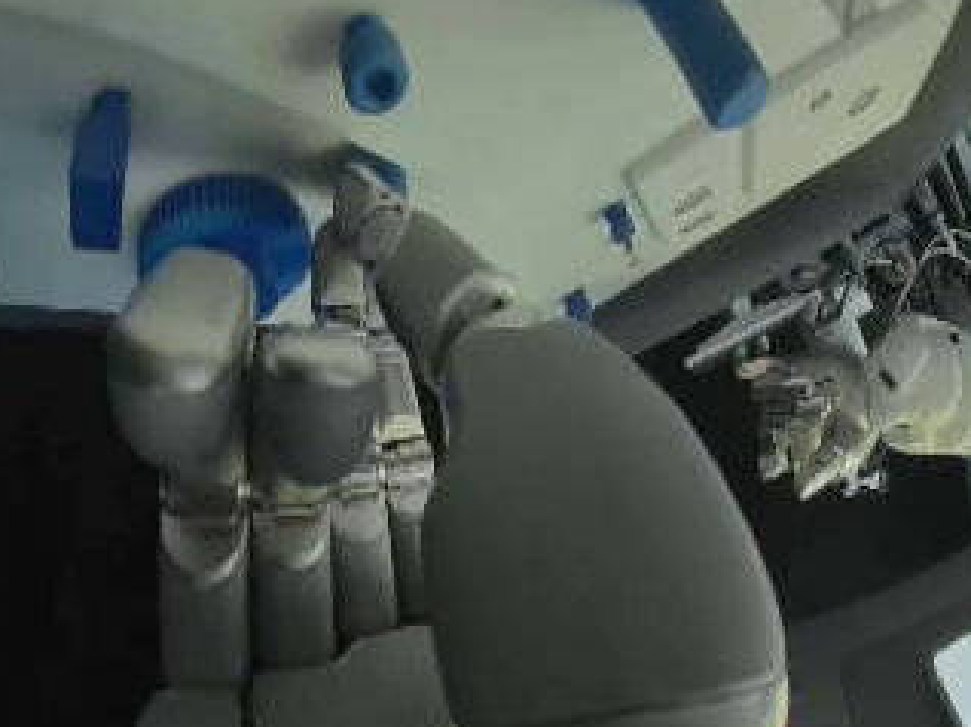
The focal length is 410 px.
Q: From this vantage point, how far off is the peg? Answer in a sentence.
A: I'd say 6.4 cm.
Q: Okay, and how long is the peg? Tell me briefly.
A: 1.8 cm end to end.
